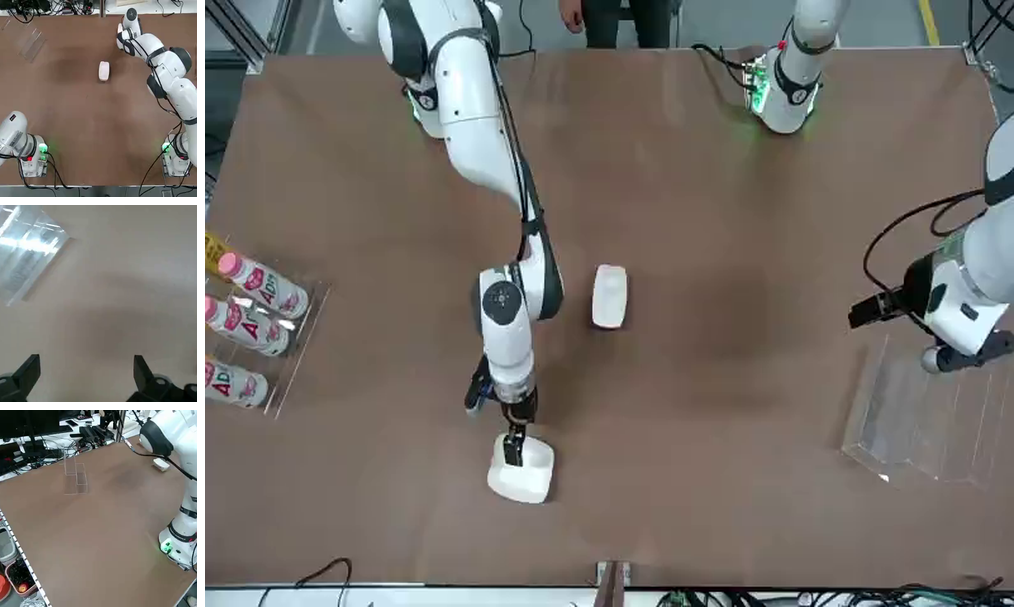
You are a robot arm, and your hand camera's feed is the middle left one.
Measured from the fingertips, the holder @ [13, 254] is 39 centimeters away.
